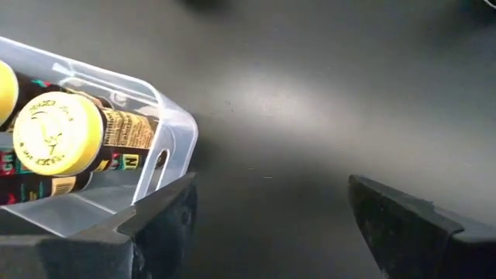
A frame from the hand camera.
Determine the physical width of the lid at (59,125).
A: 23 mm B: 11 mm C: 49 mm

C

